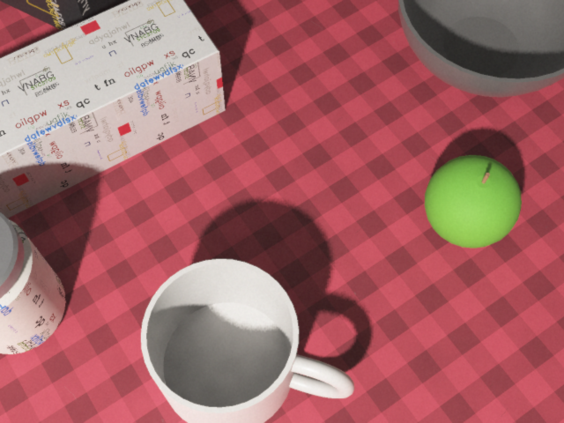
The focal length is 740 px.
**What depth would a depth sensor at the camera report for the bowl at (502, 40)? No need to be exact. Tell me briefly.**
Around 58 centimetres.

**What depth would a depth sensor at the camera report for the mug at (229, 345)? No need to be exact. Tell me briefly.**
Around 48 centimetres.

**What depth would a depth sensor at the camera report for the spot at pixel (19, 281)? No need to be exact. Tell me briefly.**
Around 41 centimetres.

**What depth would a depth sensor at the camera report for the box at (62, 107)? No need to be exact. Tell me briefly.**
Around 47 centimetres.

